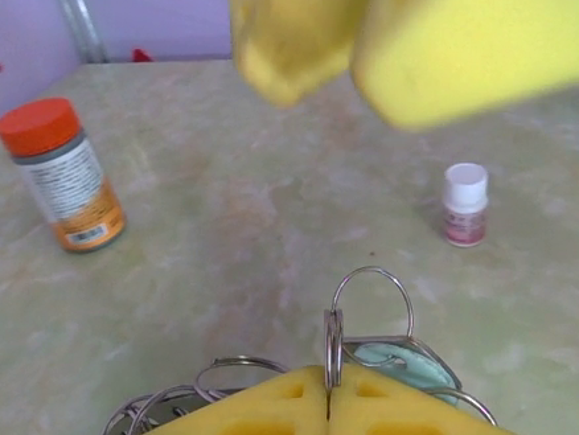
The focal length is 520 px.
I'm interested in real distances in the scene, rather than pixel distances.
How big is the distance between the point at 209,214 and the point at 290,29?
33.1cm

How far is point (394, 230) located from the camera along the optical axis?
14.50 inches

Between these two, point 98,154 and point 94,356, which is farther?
point 98,154

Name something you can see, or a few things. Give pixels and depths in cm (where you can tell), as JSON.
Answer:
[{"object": "small split ring", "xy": [335, 336]}, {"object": "pale teal key tag", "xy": [414, 360]}, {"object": "small white-capped vial", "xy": [467, 204], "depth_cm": 32.1}]

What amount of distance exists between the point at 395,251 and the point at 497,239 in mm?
69

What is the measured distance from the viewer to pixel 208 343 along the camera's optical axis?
321 millimetres

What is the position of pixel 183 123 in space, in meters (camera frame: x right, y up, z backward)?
(-0.114, 0.101, -0.562)

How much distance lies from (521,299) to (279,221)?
0.596ft

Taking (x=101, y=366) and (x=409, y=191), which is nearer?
(x=101, y=366)

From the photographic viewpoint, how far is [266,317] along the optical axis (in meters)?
0.33

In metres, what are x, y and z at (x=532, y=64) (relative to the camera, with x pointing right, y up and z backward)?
(0.034, 0.022, -0.070)

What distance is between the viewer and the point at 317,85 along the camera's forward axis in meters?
0.11

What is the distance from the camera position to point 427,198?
1.278 ft

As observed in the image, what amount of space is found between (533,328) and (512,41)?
0.26 metres

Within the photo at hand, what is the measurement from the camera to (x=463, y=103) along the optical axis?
7.6cm

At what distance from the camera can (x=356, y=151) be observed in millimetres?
459

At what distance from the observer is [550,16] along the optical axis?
6.5 cm

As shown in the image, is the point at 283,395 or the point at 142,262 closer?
the point at 283,395
